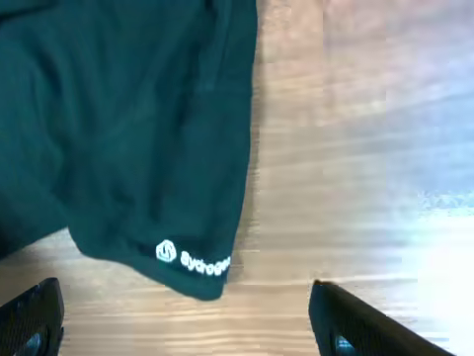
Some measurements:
1. How far is the logo near (x=195, y=263) from me, looking through this camera?
Roughly 0.272m from the viewpoint.
